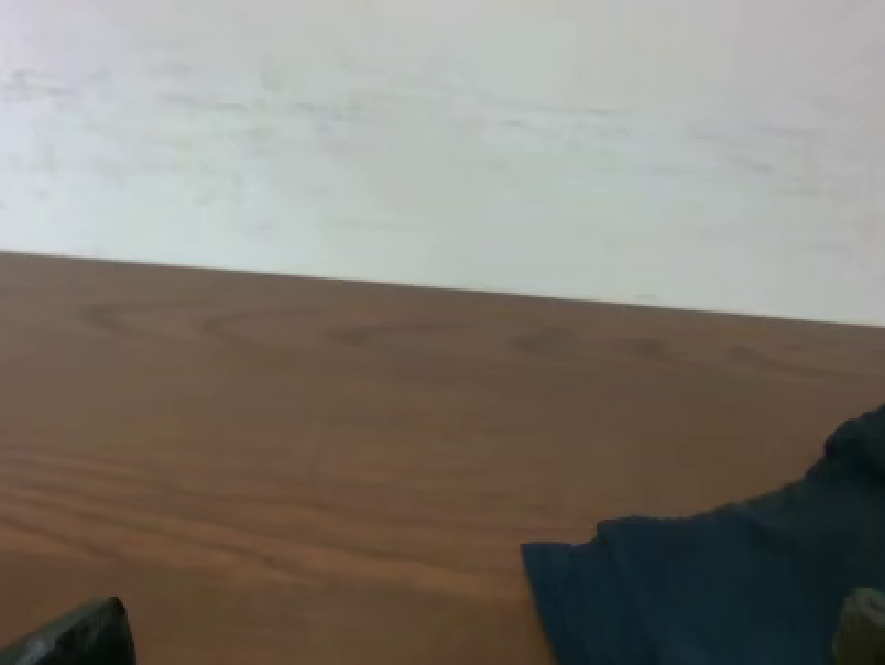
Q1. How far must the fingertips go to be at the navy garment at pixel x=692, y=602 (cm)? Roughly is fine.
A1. 25

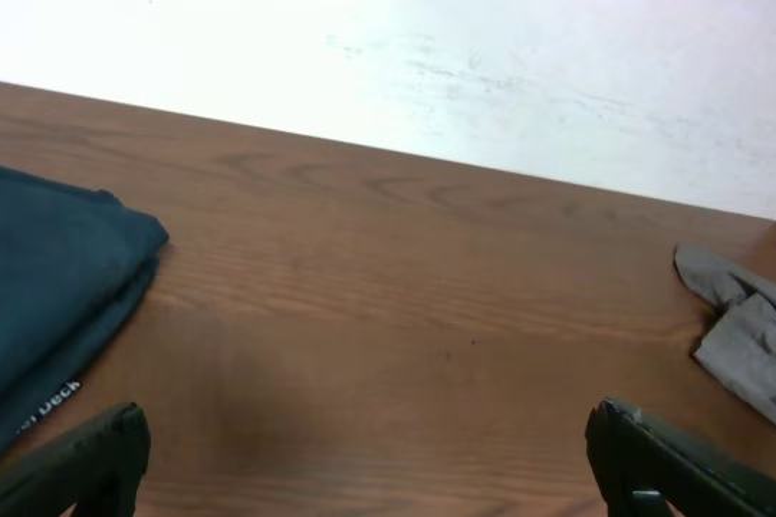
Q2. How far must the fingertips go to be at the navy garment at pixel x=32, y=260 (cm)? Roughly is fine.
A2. 34

